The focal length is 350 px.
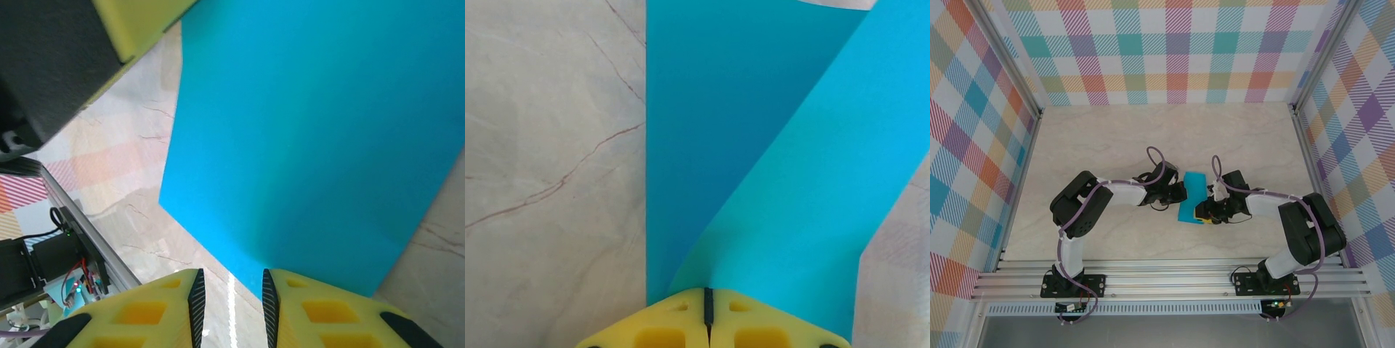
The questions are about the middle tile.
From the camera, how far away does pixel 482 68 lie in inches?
2.44

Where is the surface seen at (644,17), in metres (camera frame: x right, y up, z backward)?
(-0.012, 0.036, -0.079)

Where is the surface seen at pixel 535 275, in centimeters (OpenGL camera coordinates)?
(-3.3, -2.0, -6.9)

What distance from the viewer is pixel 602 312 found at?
78 millimetres

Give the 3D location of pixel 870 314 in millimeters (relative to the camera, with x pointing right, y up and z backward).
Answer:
(80, -65, -156)

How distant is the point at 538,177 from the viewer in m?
0.069

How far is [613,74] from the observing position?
0.249 ft

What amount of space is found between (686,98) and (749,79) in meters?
0.023

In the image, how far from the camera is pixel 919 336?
0.195m

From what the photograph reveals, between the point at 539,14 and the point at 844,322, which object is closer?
the point at 539,14

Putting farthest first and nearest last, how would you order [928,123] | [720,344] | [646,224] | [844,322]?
[928,123], [844,322], [646,224], [720,344]

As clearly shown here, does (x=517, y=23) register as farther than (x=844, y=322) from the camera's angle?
No

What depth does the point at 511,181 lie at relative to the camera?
0.066 metres

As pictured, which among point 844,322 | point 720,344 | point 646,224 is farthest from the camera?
point 844,322

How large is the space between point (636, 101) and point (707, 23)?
2.9cm

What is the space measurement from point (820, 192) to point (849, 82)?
4.3 cm

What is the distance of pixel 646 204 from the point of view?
8.3 centimetres

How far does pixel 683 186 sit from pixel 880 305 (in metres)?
0.132

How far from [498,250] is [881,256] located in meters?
0.157

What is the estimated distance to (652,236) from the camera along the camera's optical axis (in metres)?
0.085

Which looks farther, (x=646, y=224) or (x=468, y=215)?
(x=646, y=224)

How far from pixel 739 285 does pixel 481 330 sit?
0.214ft

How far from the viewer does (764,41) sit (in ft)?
0.332
